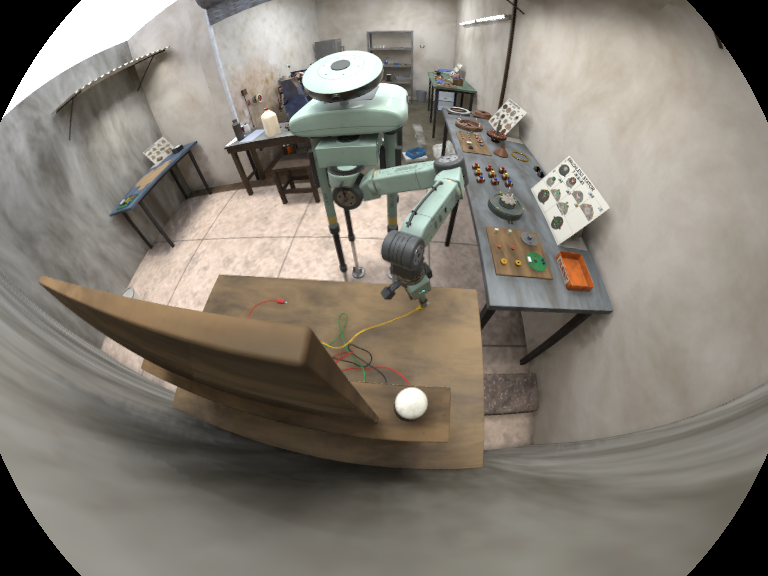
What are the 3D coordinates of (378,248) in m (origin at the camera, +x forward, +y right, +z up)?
(2.040, -0.045, 0.322)

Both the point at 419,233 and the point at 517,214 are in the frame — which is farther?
the point at 517,214

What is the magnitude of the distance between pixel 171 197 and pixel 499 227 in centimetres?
400.7

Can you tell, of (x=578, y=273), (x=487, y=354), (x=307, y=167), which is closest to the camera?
(x=578, y=273)

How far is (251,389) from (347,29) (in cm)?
628.0

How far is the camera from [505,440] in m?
1.200

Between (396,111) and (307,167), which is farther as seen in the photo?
(307,167)

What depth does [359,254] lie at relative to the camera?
6.600ft

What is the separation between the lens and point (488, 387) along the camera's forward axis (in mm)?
1305

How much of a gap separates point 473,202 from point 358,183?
56.5 cm

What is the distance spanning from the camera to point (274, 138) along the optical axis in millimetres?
1941

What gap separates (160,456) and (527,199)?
149.9 centimetres

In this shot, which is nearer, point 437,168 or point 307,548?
point 307,548

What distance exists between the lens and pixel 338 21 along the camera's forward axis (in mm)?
3038

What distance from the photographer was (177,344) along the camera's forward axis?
0.071m

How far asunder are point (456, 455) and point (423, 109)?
17.805ft

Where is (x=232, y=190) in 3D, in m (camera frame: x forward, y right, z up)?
(2.752, -2.009, 1.293)

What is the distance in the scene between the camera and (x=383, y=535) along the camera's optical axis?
0.135 metres

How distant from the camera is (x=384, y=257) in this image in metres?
0.496

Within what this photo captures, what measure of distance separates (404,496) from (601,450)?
0.583 metres

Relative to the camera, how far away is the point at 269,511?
0.466 ft

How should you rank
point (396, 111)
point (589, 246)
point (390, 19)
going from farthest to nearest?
point (390, 19), point (589, 246), point (396, 111)

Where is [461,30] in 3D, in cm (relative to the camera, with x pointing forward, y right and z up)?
(265.7, 138.9, 461.5)
